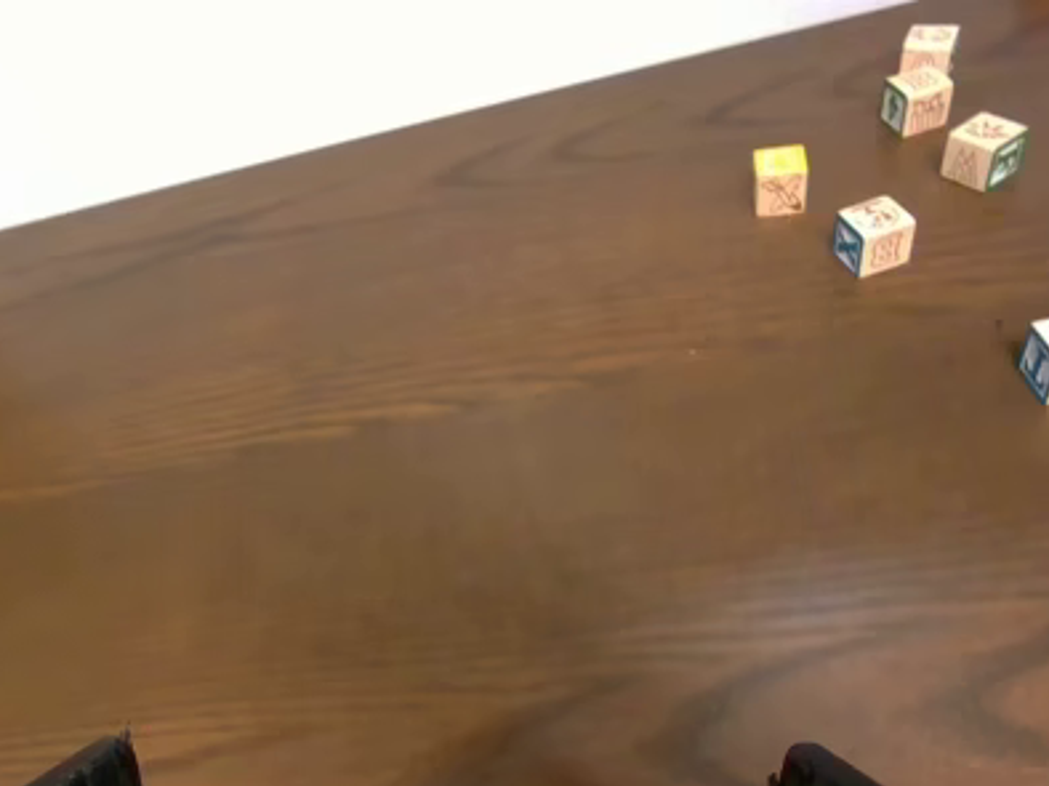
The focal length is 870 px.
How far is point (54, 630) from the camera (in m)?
0.464
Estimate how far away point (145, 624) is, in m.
0.452
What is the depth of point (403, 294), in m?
0.581
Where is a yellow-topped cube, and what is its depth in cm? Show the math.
Location: (778, 163)
Endpoints: (781, 147), (781, 214)
Apparent span = 214 - 147 = 67 px
Physical span ≈ 3.9 cm
Distance = focal length * physical span / apparent span = 870 * 3.9 / 67 = 50.6 cm
